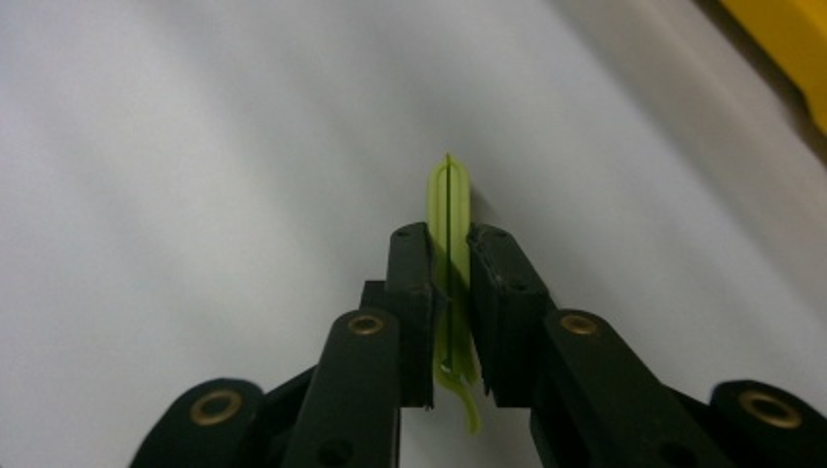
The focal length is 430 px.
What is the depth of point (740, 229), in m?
0.137
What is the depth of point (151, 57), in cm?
13.3
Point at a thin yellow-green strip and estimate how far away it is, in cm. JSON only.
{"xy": [449, 209], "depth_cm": 8.7}
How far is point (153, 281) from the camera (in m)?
0.120
